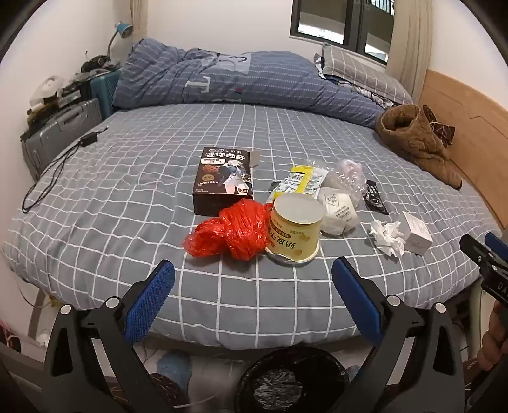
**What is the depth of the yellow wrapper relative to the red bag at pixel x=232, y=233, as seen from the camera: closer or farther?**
Farther

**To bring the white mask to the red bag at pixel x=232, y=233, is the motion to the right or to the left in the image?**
Left

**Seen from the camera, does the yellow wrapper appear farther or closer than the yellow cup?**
Farther

